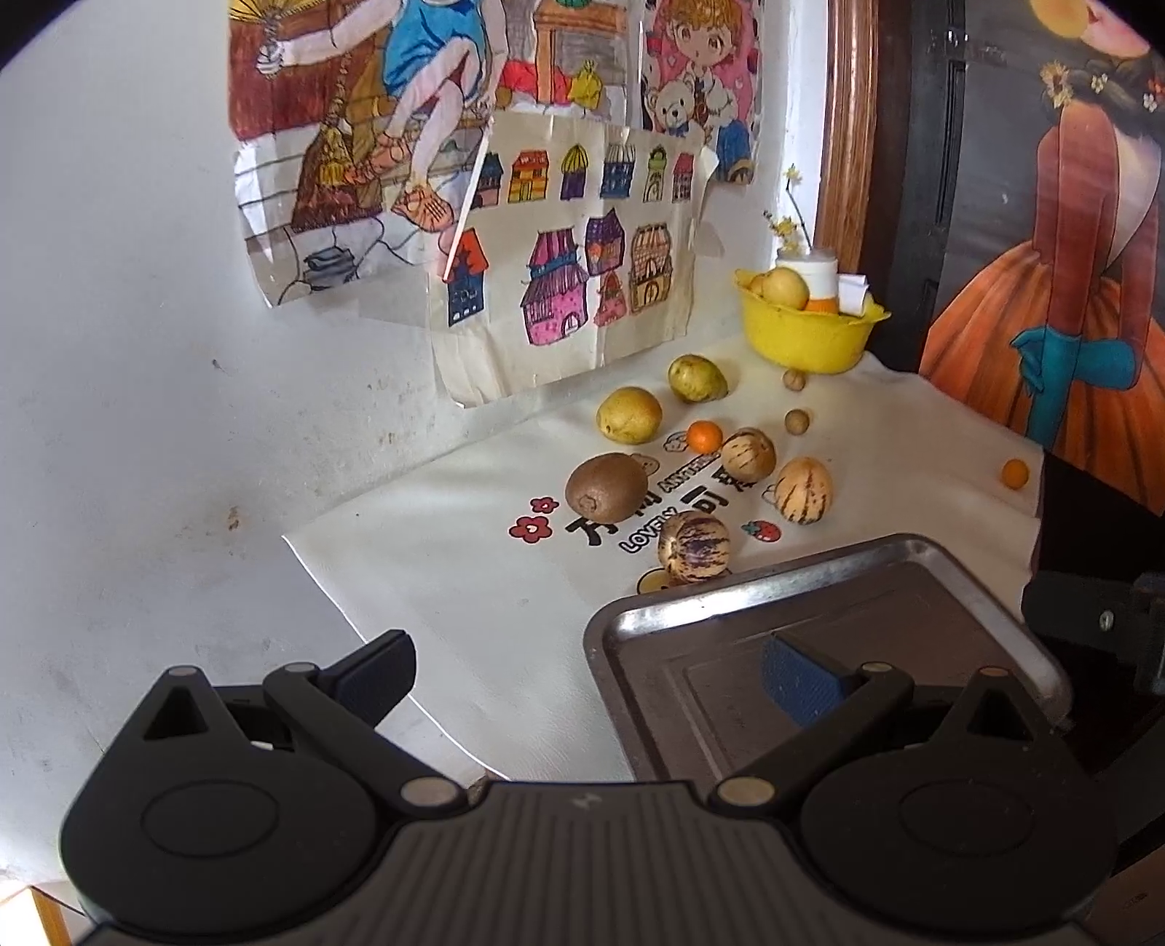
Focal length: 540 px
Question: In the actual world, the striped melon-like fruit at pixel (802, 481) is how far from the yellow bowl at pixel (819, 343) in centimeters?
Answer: Just about 30.2 centimetres.

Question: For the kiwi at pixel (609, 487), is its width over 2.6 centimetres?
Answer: Yep

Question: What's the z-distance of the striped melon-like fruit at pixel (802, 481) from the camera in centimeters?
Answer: That's 39.7 centimetres.

